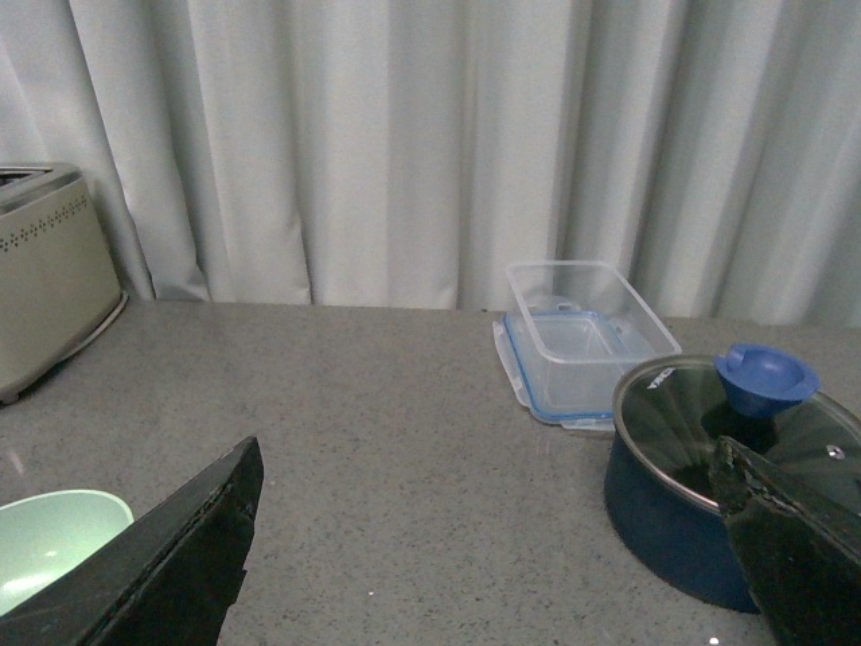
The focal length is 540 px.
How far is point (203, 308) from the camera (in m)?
0.713
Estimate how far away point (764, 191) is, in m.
0.635
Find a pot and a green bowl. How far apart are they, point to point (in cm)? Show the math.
Pot: pixel (670, 497), depth: about 33.5 cm
Green bowl: pixel (55, 530), depth: about 36.1 cm
Offset in the image plane: about 40.7 cm
Depth offset = 36.1 - 33.5 = 2.6 cm
Distance = sqrt(offset in the image plane^2 + depth offset^2) = sqrt(40.7^2 + 2.6^2) = 40.8 cm
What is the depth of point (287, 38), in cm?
55.8
